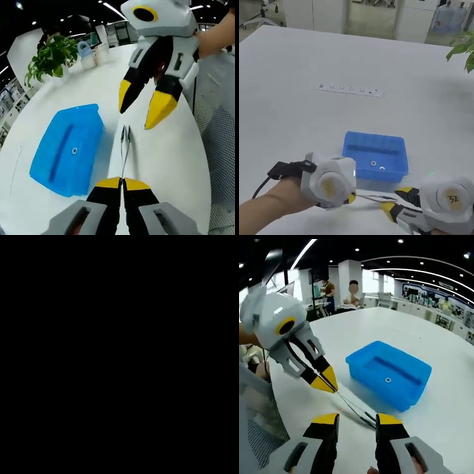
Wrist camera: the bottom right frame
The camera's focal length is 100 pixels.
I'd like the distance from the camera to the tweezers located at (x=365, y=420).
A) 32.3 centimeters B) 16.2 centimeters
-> B
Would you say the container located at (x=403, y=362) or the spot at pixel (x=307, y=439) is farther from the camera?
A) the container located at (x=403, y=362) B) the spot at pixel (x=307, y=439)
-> A
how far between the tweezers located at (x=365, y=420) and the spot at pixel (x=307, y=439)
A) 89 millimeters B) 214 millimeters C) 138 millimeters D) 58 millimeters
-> C
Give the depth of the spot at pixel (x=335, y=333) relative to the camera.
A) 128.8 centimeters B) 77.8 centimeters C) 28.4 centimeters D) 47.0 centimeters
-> D
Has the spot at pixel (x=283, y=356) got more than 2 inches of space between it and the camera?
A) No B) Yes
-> B
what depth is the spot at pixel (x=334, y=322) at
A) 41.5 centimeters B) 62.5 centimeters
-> B
